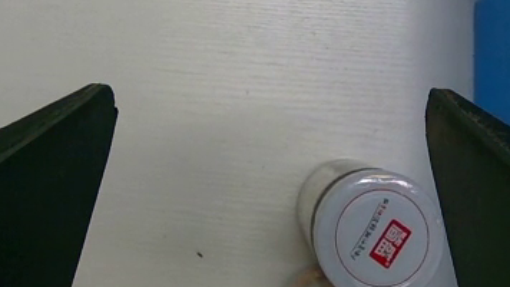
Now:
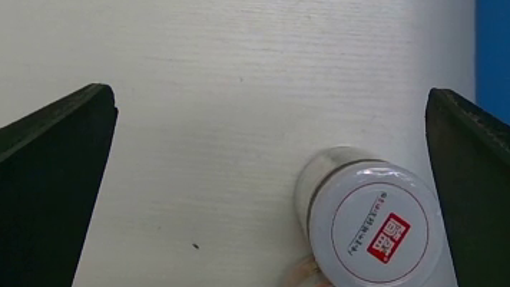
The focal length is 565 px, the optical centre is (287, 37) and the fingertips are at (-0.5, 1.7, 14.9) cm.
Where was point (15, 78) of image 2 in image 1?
[27, 87]
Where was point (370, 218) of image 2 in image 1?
[372, 224]
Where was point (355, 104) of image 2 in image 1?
[358, 117]
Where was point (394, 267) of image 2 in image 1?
[396, 272]
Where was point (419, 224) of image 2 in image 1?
[419, 230]
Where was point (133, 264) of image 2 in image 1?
[137, 272]
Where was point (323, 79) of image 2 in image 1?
[326, 93]
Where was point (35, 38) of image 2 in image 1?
[47, 48]
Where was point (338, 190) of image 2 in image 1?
[342, 196]
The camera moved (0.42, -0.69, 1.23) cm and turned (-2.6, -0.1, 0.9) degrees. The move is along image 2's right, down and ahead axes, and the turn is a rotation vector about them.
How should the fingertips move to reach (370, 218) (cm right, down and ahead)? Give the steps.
Same point in image 1: (372, 224)
Lens distortion: small
Without the rotation = (372, 224) rotated by (2.6, 0.1, -0.9) degrees = (375, 195)
Disparity in y = 195 - 218 = -23 px
Pixels from centre = 195 - 37 = 158 px
Depth = (focal length × move down - pixels from centre × move ahead) / disparity = (565 × (-0.69) - 158 × 1.23) / (-23) = (-389.85 - 194.34) / (-23) = -584.19 / (-23) = 25.4 cm
Right of the camera = (x - centre x) × depth / focal length = (370 - 287) × 25.4 / 565 = 3.7 cm
Down from the camera = (y - centre y) × depth / focal length = (218 - 37) × 25.4 / 565 = 8.1 cm
From the fingertips = (right, down, depth) - fingertips = (3.7, 8.1, 25.4) - (-0.5, 1.7, 14.9) = (4.2, 6.4, 10.5) cm
Between the fingers? no
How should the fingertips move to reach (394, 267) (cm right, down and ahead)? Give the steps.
Same point in image 1: (396, 272)
Lens distortion: small
Without the rotation = (396, 272) rotated by (2.6, 0.1, -0.9) degrees = (399, 241)
Disparity in y = 241 - 267 = -26 px
Pixels from centre = 241 - 37 = 204 px
Depth = (focal length × move down - pixels from centre × move ahead) / disparity = (565 × (-0.69) - 204 × 1.23) / (-26) = (-389.85 - 250.92) / (-26) = -640.77 / (-26) = 24.6 cm
Right of the camera = (x - centre x) × depth / focal length = (394 - 287) × 24.6 / 565 = 4.7 cm
Down from the camera = (y - centre y) × depth / focal length = (267 - 37) × 24.6 / 565 = 10.0 cm
From the fingertips = (right, down, depth) - fingertips = (4.7, 10.0, 24.6) - (-0.5, 1.7, 14.9) = (5.2, 8.3, 9.7) cm
Between the fingers? no
